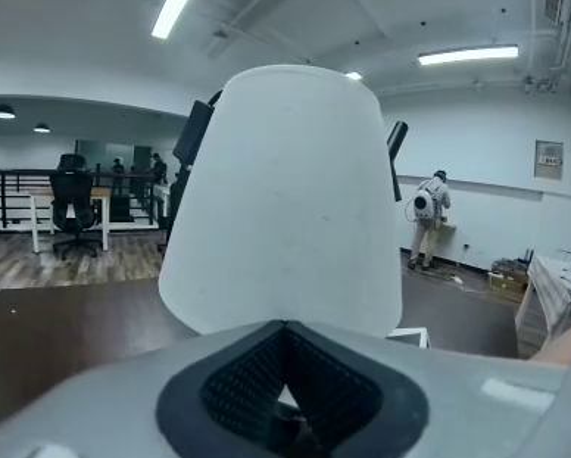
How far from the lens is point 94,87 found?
234.6 cm

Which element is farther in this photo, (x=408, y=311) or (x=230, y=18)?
(x=230, y=18)

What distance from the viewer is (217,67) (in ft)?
11.20

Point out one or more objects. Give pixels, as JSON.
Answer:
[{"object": "shade", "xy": [283, 201]}]

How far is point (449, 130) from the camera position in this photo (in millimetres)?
2942

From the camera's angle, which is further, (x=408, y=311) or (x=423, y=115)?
(x=423, y=115)

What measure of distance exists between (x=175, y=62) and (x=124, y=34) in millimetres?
1001

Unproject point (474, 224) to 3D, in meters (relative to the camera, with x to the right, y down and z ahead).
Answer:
(2.962, -0.019, 2.888)

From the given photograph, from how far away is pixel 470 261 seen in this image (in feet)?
9.74

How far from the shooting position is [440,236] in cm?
329.5

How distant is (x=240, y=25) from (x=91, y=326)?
376.4 cm

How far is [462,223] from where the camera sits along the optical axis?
302.0 cm

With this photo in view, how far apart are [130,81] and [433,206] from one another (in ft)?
16.27

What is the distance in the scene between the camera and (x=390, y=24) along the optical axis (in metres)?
2.06

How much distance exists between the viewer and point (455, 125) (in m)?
2.86

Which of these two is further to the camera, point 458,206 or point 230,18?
point 458,206

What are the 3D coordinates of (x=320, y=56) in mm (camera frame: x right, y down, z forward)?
(612, -2939, 3147)

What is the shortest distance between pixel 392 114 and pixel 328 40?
176.9cm
